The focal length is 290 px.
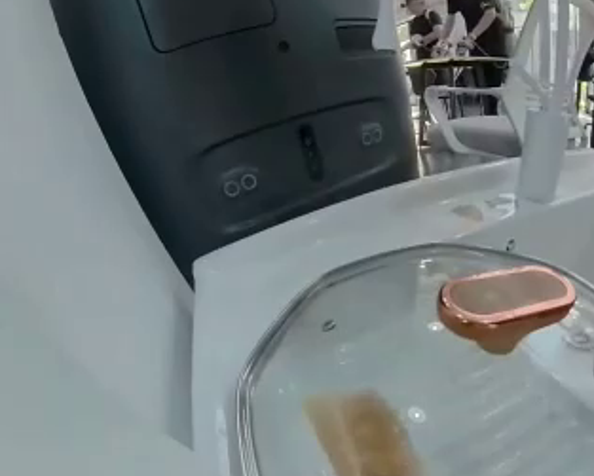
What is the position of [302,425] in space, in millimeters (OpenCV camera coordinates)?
(0, 116, 152)

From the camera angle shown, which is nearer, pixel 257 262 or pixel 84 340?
pixel 84 340

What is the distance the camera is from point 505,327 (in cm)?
9.7

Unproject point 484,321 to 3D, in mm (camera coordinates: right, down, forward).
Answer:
(78, 31, 99)

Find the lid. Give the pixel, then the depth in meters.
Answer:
(538, 418), 0.120 meters

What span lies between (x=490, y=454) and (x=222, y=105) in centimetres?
46.7

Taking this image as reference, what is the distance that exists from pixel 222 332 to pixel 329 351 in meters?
0.089

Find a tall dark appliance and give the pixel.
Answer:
(232, 36)

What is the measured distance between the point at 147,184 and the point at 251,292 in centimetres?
24.0

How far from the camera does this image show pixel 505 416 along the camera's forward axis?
131 millimetres

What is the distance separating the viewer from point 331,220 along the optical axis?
34.3 cm

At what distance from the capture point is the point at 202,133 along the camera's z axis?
1.294ft

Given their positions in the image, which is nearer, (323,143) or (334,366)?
(334,366)

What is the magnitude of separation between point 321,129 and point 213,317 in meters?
0.333

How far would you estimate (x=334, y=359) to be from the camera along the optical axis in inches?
8.12

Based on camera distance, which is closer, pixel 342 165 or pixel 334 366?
pixel 334 366

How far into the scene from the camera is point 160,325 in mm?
255

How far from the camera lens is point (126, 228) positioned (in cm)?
28.2

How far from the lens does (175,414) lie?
195mm
